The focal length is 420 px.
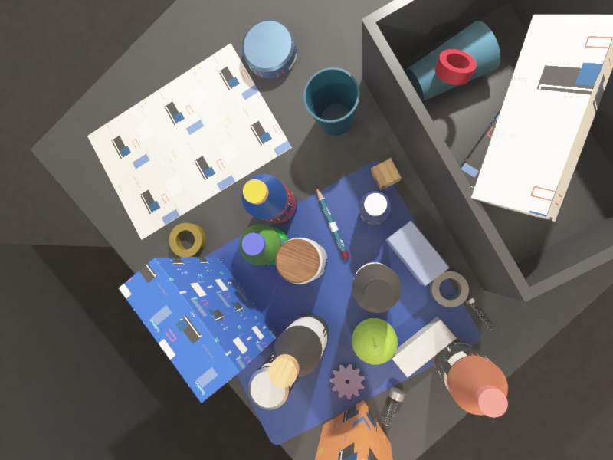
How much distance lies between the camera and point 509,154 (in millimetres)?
459

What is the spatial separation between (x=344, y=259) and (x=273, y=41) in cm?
36.0

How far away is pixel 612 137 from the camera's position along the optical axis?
23.13 inches

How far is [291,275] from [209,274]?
12.3cm

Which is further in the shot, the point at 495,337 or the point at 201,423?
the point at 201,423

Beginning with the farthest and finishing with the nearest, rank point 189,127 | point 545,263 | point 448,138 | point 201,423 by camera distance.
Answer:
point 201,423
point 189,127
point 448,138
point 545,263

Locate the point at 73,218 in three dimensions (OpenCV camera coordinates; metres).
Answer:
(-0.767, -0.039, 1.396)

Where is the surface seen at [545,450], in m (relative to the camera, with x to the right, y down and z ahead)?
(0.658, 0.605, 1.163)

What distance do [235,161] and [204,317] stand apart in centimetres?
30.5

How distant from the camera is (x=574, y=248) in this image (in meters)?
0.536

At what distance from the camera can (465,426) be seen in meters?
1.194

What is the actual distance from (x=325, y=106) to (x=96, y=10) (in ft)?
3.903

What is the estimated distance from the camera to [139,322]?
111.3 cm

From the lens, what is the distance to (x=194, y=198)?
0.706 m

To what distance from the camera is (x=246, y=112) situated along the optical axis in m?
0.703

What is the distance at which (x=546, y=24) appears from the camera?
443 mm

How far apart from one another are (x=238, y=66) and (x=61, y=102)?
1.024 m

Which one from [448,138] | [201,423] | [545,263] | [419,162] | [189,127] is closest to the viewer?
[545,263]

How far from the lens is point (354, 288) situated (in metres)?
0.516

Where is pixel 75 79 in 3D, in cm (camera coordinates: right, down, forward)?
(-77.8, -50.7, 142.6)

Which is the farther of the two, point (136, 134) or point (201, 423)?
point (201, 423)

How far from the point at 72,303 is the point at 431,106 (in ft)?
2.801
